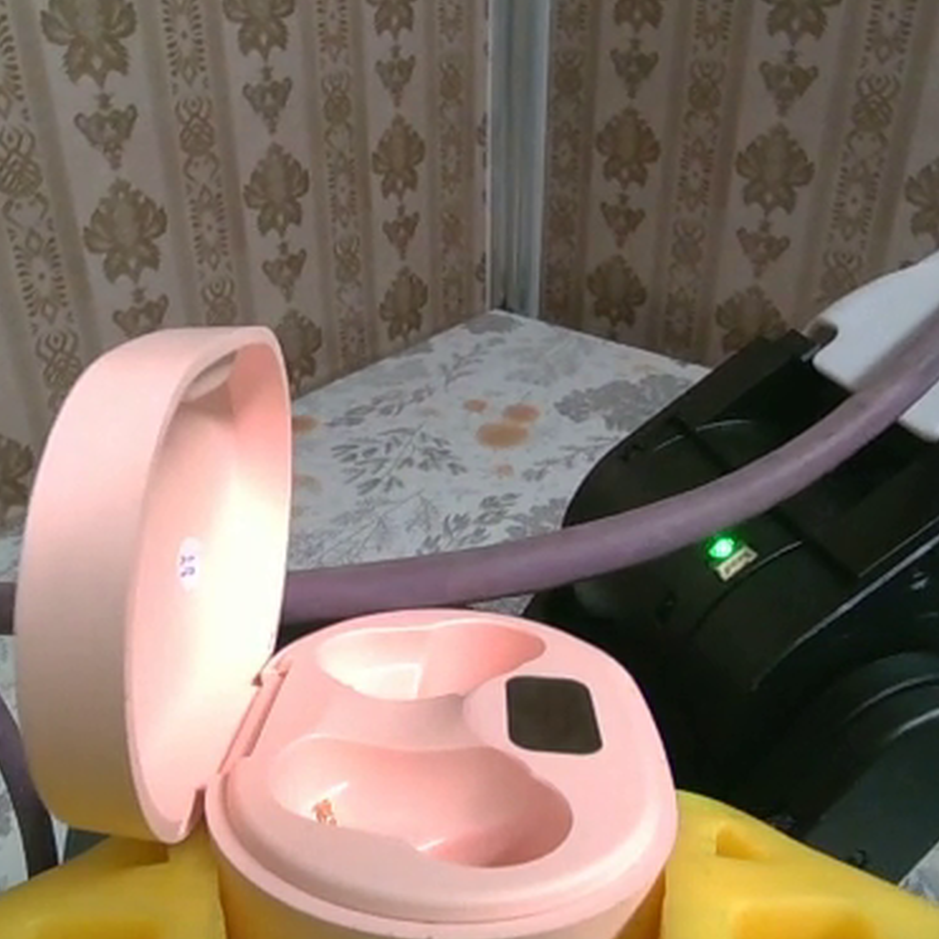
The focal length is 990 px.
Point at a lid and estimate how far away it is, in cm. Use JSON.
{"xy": [196, 535], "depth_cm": 10.1}
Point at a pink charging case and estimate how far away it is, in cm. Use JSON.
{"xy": [439, 798], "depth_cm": 8.5}
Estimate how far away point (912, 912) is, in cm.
6.9
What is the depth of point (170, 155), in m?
0.704
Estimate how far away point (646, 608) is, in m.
0.176
